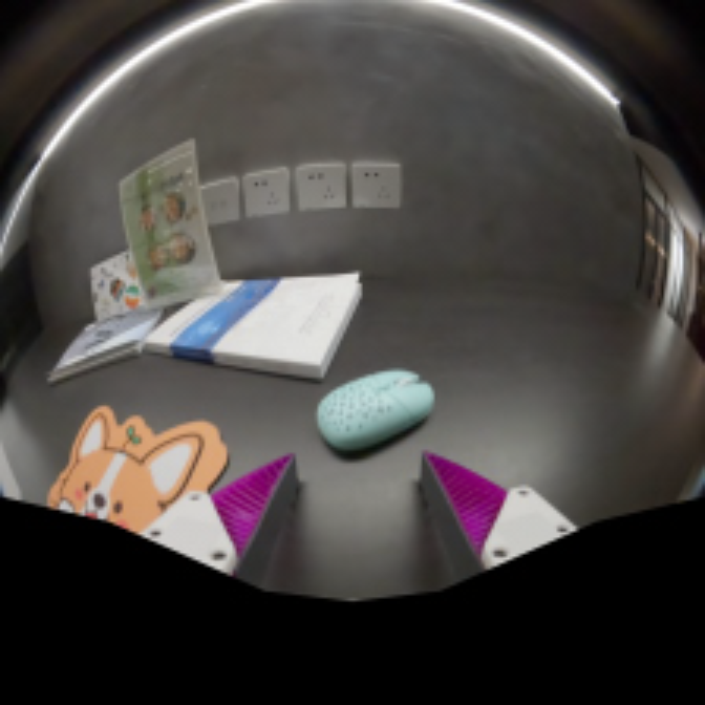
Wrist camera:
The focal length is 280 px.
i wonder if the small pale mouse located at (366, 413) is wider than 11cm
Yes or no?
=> No
